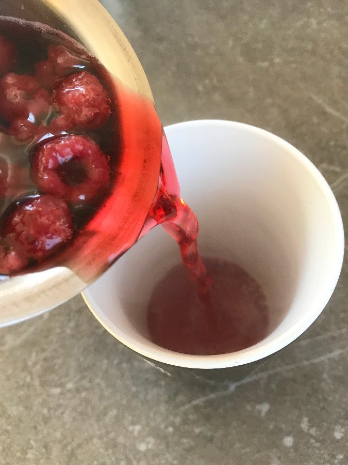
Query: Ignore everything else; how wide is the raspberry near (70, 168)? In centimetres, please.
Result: Roughly 2.0 centimetres
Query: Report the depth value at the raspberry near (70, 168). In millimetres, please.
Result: Roughly 178 millimetres
